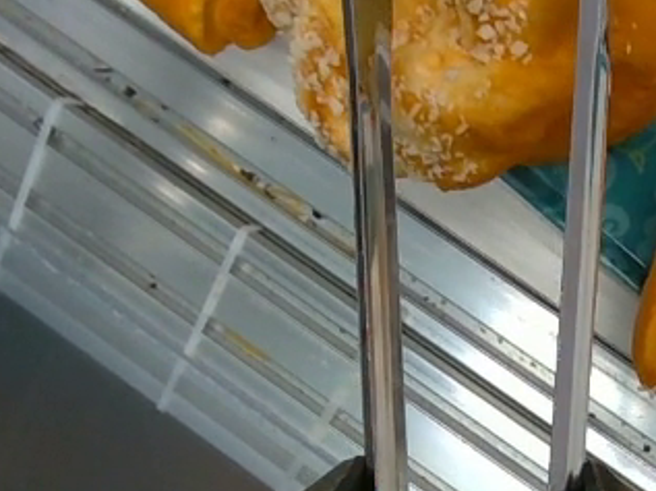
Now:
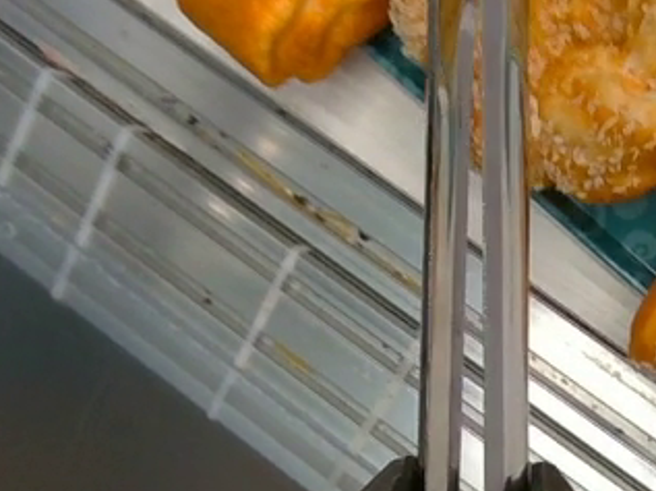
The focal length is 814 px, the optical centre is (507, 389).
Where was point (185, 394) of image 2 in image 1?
[132, 385]
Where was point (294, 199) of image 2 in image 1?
[242, 176]
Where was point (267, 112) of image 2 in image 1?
[212, 83]
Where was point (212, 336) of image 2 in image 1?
[158, 323]
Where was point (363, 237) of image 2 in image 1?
[316, 215]
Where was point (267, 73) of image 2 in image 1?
[202, 38]
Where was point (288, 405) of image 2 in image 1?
[242, 394]
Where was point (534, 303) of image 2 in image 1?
[499, 282]
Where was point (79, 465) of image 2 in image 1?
[23, 461]
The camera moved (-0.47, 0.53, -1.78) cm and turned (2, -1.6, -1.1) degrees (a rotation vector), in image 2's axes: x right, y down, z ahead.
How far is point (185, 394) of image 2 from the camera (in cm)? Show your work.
Match in image 1: (132, 385)
Lens distortion: small
Corrected for the turn = (132, 385) rotated by (-2, 1.6, 1.1) degrees = (159, 406)
Shift in x = 159 - 185 = -26 px
Pixels from centre = 159 - 507 = -348 px
Depth = (focal length * move right - pixels from centre * move ahead) / shift = (814 * (-0.47) - (-348) * (-1.78)) / (-26) = (-382.58 - 619.44) / (-26) = -1002.02 / (-26) = 38.5 cm
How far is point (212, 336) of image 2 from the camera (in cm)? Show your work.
Match in image 1: (158, 323)
Lens distortion: small
Corrected for the turn = (158, 323) rotated by (-2, 1.6, 1.1) degrees = (186, 346)
Shift in x = 186 - 212 = -26 px
Pixels from centre = 186 - 507 = -321 px
Depth = (focal length * move right - pixels from centre * move ahead) / shift = (814 * (-0.47) - (-321) * (-1.78)) / (-26) = (-382.58 - 571.38) / (-26) = -953.96 / (-26) = 36.7 cm
